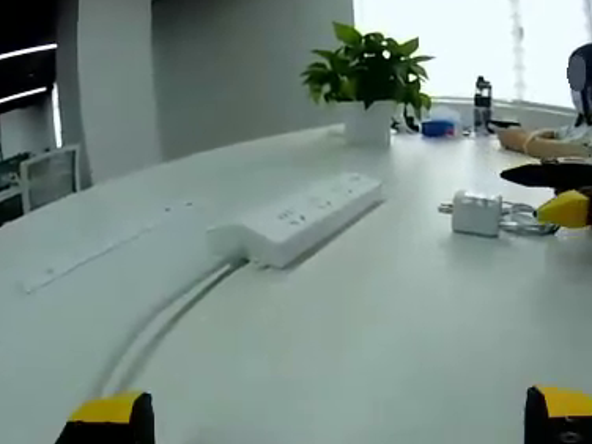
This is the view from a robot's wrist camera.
Query: Figure out whether the seated person at 591,106 or the charger at 477,213 is nearer the camera. Answer in a sentence.
Result: Weighing the charger at 477,213 against the seated person at 591,106 for camera distance, the nearer is the charger.
Query: distance from camera to the potted plant at 369,82? Measure in cm. Answer in a sentence.
Result: In camera coordinates, the potted plant at 369,82 has a depth of 81.6 centimetres.
Query: The point at 183,14 is it farther from camera than the bare white bench at 413,334? Return a boolean.
Result: true
Query: Need to know the nearer one: the white power strip at 295,211 or the point at 510,114. Answer in a sentence.
Result: Out of the white power strip at 295,211 and the point at 510,114, closest to the camera is the white power strip at 295,211.
Query: How long would a straight line from the bare white bench at 413,334 to the white power strip at 295,211 be? Measure in cm. Answer in a sentence.
Result: The bare white bench at 413,334 and the white power strip at 295,211 sit about 16.1 centimetres from each other.
Query: Please tell me the depth of the point at 399,301 as seen from the camera. Measure in cm. Answer in a sentence.
Result: Seen from the camera, the point at 399,301 lies at a depth of 20.5 centimetres.
Query: Compute the depth of the point at 155,344 in camera coordinates. Measure in cm. Answer in a sentence.
Result: The camera is separated from the point at 155,344 by 18.4 centimetres.
Query: What's the depth to the point at 299,136? Measure in cm. Answer in a sentence.
Result: From the viewpoint of this photo, the point at 299,136 is 120.8 centimetres away.
